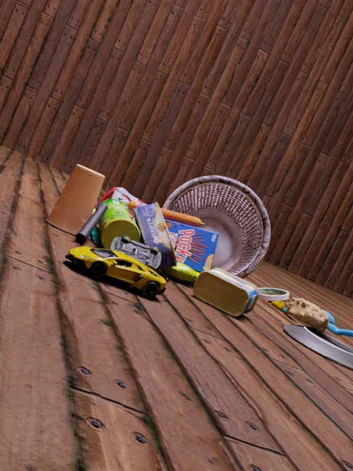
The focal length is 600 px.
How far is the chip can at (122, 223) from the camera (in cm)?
118.0
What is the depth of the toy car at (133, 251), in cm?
103.6
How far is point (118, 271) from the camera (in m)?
0.827
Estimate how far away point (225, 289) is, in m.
1.022
